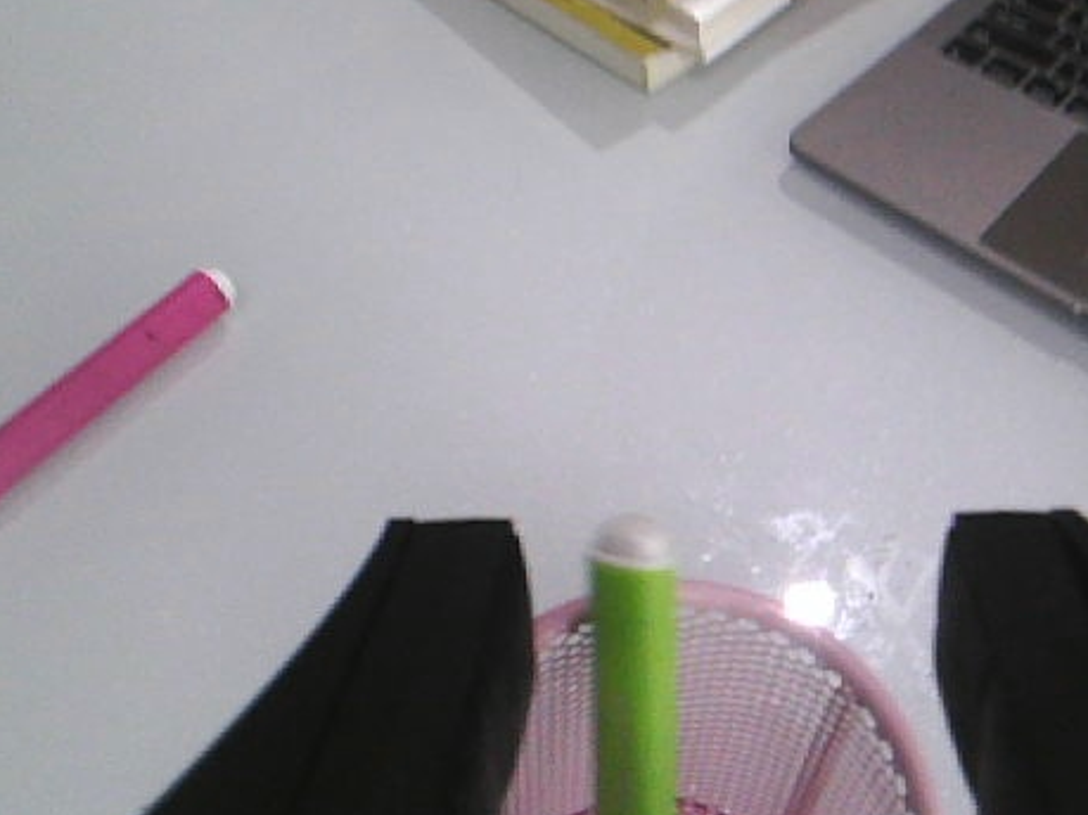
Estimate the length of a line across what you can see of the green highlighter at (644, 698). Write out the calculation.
True size ≈ 1.4 cm
Edges: (596, 698), (676, 698)
Size in the image = 676 − 596 = 80 px
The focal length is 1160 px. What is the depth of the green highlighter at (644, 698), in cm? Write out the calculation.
Depth = focal length × true size ÷ size in the image = 1160 × 1.4 ÷ 80 = 20.3 cm
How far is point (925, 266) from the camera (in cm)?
42.0
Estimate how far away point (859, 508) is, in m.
0.350
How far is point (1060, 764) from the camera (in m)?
0.082
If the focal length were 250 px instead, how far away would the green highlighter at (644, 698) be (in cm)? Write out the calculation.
Depth = focal length × true size ÷ size in the image = 250 × 1.4 ÷ 80 = 4.4 cm
